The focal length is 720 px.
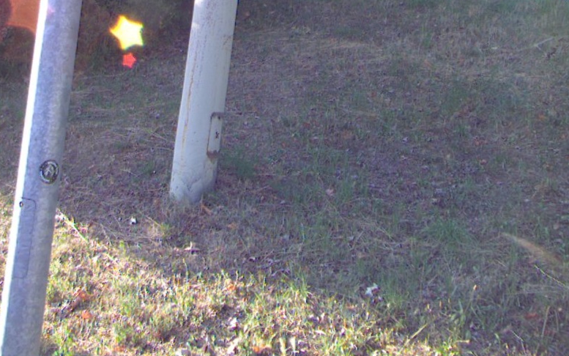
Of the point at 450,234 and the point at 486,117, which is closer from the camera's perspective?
the point at 450,234

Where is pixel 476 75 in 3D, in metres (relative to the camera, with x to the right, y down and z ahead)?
(2.29, -1.19, 8.78)

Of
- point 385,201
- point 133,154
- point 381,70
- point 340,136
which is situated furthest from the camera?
point 381,70

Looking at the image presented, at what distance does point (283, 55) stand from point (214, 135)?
14.3 feet

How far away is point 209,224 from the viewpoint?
17.5 ft

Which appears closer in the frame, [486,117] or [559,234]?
[559,234]

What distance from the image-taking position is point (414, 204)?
19.2 feet

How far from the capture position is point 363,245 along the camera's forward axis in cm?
513

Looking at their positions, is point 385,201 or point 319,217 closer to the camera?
point 319,217

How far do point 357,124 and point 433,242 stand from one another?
2425mm

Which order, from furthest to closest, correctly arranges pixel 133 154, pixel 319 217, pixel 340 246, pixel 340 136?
pixel 340 136 > pixel 133 154 > pixel 319 217 > pixel 340 246

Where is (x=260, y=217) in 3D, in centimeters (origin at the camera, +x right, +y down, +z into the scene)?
(-19, 28, 548)

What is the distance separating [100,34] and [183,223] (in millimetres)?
4463

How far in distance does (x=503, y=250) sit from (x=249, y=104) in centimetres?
370

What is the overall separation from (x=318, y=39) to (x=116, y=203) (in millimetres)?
5382

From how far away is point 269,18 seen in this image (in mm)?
11337

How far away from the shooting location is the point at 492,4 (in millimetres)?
11348

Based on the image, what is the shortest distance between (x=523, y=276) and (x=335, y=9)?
786 centimetres

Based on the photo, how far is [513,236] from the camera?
533cm

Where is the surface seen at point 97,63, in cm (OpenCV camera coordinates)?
(-242, -142, 910)

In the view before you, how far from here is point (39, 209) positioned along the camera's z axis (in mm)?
5723

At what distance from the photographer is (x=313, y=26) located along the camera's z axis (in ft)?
36.0

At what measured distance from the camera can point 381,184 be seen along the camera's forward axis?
620 centimetres
